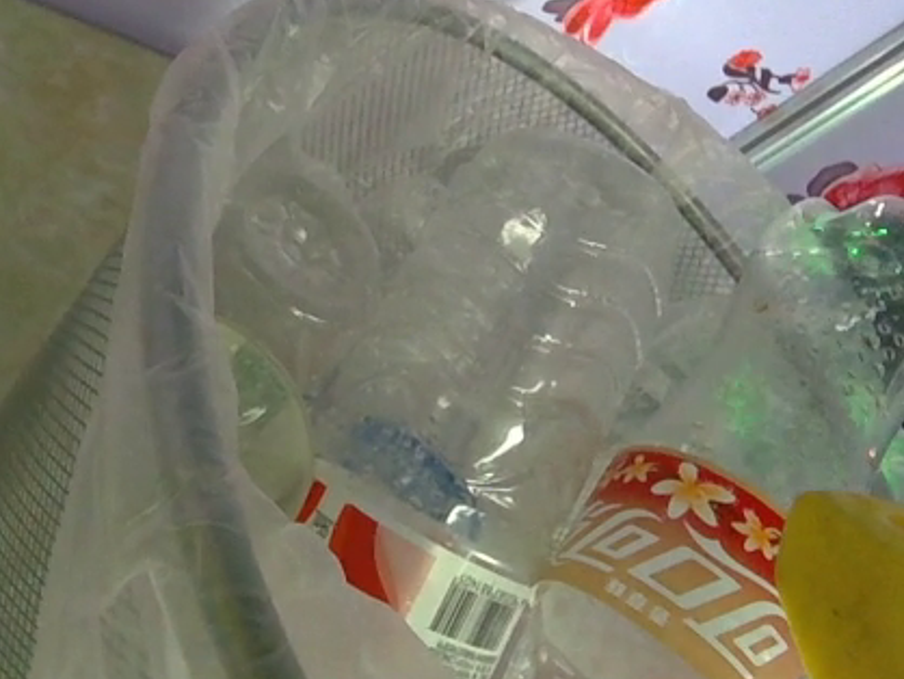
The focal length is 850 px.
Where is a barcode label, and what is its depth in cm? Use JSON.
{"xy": [472, 615], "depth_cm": 19.8}
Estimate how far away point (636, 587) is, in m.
0.193
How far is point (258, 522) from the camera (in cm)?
12.0
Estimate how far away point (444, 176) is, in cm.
26.5
